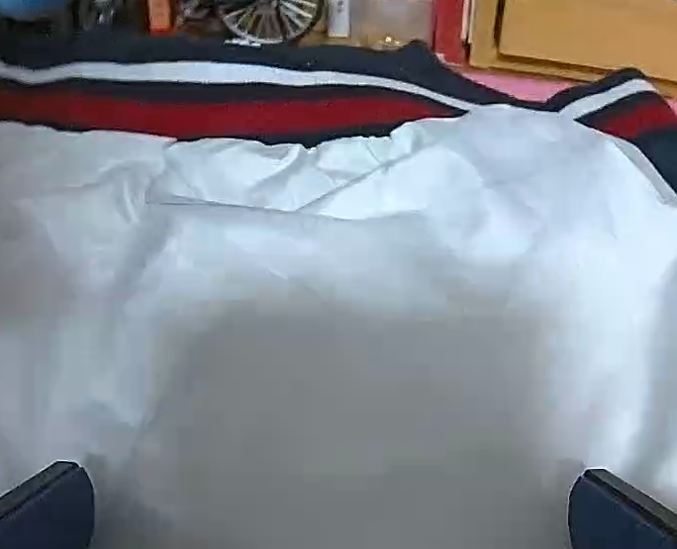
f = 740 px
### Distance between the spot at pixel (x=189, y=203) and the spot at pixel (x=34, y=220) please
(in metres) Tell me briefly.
Around 0.043 metres.

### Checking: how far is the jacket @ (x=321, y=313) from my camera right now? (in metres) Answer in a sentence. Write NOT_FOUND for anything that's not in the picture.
That's 0.168 metres.

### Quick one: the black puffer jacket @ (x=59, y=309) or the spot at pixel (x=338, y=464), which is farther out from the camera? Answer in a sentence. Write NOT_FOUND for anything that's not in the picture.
NOT_FOUND

